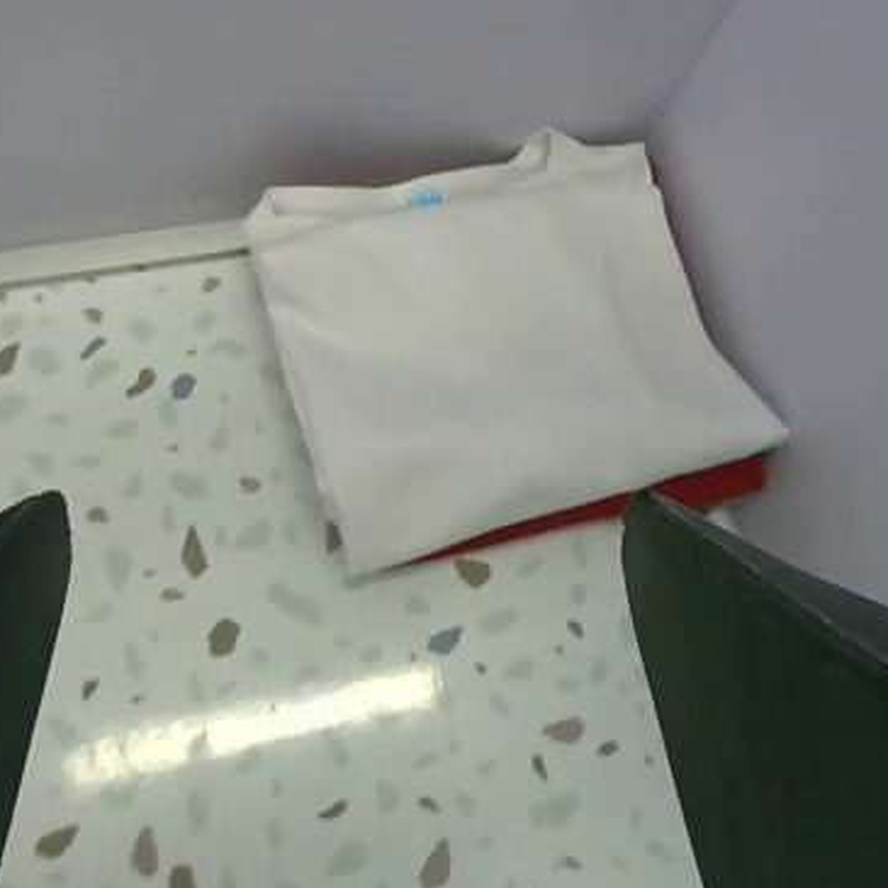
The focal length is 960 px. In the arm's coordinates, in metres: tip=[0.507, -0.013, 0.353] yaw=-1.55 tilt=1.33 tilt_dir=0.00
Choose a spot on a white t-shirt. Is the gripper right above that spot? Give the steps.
White t-shirt: at (492, 341)
Where the gripper would land: (272, 749)
Error right in the picture ≈ 0.102 m
Error up in the picture ≈ 0.194 m
Picture right, in the arm's axes = (cos(yaw), sin(yaw)) = (cos(-1.55), sin(-1.55)) = (0.021, -1.000)
Picture up, in the arm's axes = (-sin(yaw), cos(yaw)) = (1.000, 0.021)
Move = error right × picture right + error up × picture up = 0.102 × (0.021, -1.000) + 0.194 × (1.000, 0.021) = (0.196, -0.098) m
New position = tip + move = (0.507, -0.013) + (0.196, -0.098) = (0.703, -0.111) m
Distance to move = √(0.196² + (-0.098)²) = 0.219 m
Lined up (within 0.02 m)? 0.219 ≥ 0.02, so no
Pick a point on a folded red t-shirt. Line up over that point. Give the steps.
Folded red t-shirt: at (723, 480)
Where the gripper would land: (272, 749)
Error right in the picture ≈ 0.239 m
Error up in the picture ≈ 0.141 m
Picture right, in the arm's axes = (cos(yaw), sin(yaw)) = (cos(-1.55), sin(-1.55)) = (0.021, -1.000)
Picture up, in the arm's axes = (-sin(yaw), cos(yaw)) = (1.000, 0.021)
Move = error right × picture right + error up × picture up = 0.239 × (0.021, -1.000) + 0.141 × (1.000, 0.021) = (0.146, -0.236) m
New position = tip + move = (0.507, -0.013) + (0.146, -0.236) = (0.653, -0.249) m
Distance to move = √(0.146² + (-0.236)²) = 0.278 m
Lined up already (within 0.02 m)? 0.278 ≥ 0.02, so no
